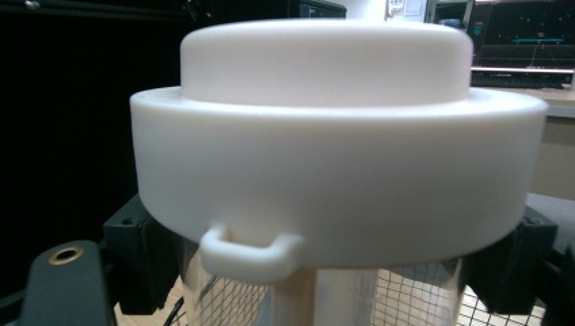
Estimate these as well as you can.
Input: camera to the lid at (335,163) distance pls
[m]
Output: ~0.04 m
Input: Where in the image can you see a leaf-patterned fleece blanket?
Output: I can't answer that: there isn't a leaf-patterned fleece blanket in the photo.
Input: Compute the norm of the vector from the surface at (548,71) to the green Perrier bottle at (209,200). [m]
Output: I can't spot any green Perrier bottle.
